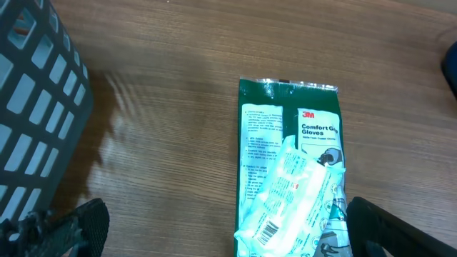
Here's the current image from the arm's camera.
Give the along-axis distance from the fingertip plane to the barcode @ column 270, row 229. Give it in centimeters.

8.8 centimeters

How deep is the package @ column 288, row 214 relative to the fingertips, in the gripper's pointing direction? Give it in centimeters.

9.6 centimeters

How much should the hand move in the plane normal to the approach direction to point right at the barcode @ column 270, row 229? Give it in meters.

0.040 meters to the right; 0.114 meters down

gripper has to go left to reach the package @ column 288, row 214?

no

